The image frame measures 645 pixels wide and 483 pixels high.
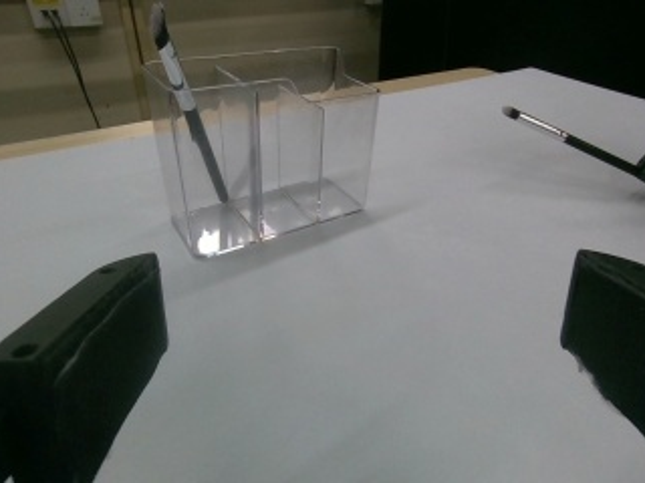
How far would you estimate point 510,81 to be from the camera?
2.003 feet

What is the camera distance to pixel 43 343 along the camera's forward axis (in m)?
0.056

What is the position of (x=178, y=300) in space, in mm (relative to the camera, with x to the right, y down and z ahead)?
(-78, 32, 234)

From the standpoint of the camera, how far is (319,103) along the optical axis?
0.246 metres

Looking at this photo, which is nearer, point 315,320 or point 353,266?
point 315,320

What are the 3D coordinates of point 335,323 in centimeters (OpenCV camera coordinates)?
(0.7, 4.2, 22.6)

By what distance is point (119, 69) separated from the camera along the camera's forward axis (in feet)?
4.365

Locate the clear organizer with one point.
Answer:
(263, 151)

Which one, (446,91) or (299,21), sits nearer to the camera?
(446,91)

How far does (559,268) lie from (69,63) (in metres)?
1.407

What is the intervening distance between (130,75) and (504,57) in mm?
1148

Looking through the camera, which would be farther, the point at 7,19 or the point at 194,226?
the point at 7,19

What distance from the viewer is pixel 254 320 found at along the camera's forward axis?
0.738ft

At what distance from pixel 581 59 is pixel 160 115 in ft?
3.918

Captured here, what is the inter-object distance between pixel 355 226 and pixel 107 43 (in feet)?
4.298

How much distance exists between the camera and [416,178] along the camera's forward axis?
0.363 metres

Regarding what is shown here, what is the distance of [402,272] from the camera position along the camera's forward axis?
26.1 cm

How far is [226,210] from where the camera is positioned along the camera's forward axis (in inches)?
9.90
